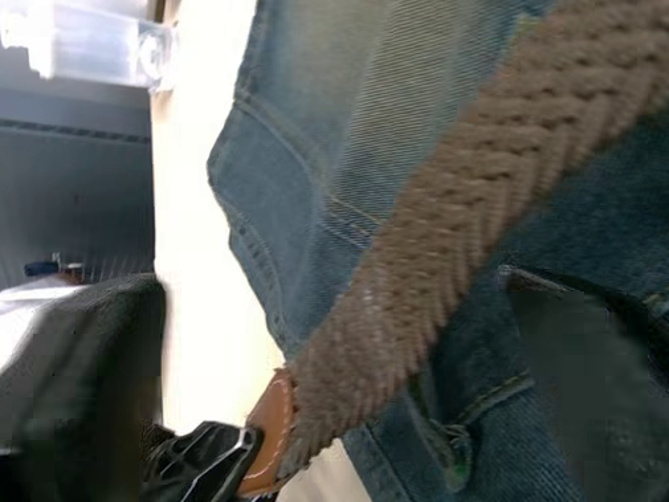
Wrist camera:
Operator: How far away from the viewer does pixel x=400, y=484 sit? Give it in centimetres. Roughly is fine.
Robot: It's about 18 cm away.
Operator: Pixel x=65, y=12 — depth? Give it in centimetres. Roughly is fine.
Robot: Roughly 53 cm.
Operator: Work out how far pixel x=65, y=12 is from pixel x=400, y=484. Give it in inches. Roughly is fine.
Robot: About 22 in apart.
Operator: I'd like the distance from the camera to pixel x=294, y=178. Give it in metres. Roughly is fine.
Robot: The camera is 0.27 m from pixel x=294, y=178.
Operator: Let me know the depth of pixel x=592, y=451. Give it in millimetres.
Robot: Roughly 73 mm from the viewpoint.
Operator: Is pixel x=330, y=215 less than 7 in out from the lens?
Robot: no
